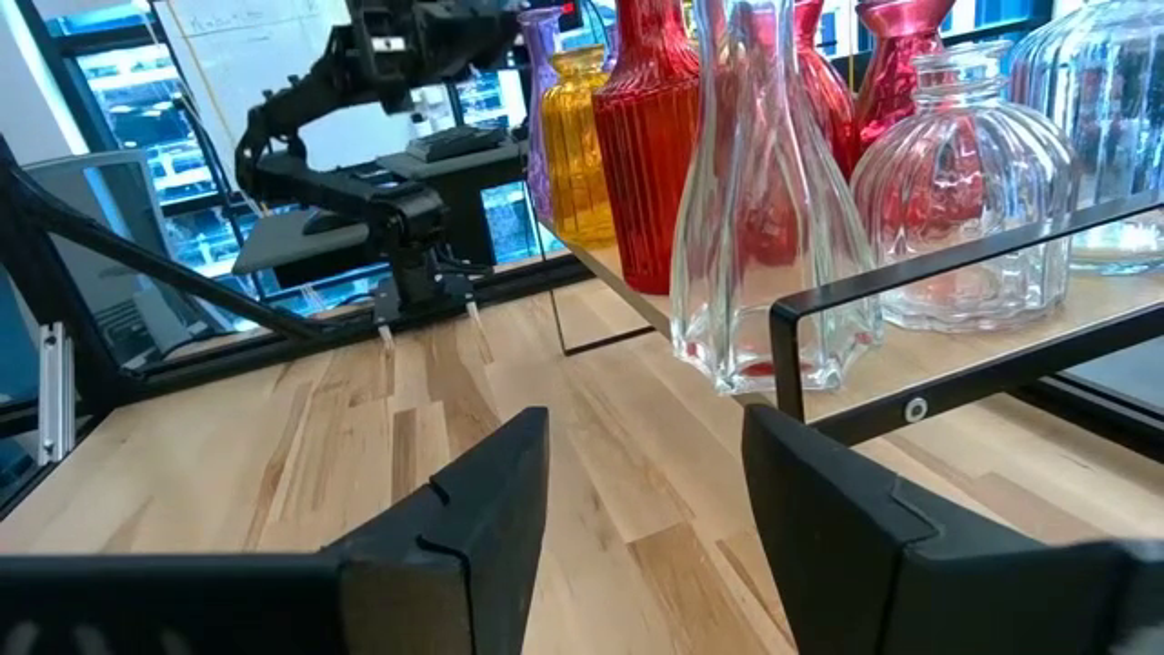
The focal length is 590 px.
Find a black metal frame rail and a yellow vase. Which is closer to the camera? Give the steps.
Black metal frame rail: at (1041, 361), depth ~ 16.9 cm
Yellow vase: at (584, 221), depth ~ 36.5 cm
Comparison: 16.9 < 36.5
Closer: black metal frame rail
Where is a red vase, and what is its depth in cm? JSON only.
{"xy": [648, 97], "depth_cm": 23.4}
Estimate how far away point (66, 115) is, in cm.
274.0
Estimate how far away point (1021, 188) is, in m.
0.17
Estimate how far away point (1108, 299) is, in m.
0.18
